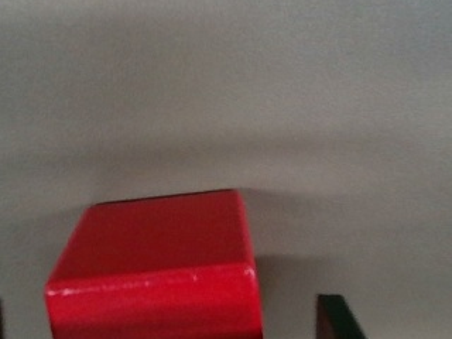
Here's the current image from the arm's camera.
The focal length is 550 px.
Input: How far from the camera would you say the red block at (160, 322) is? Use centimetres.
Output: 12.4cm.
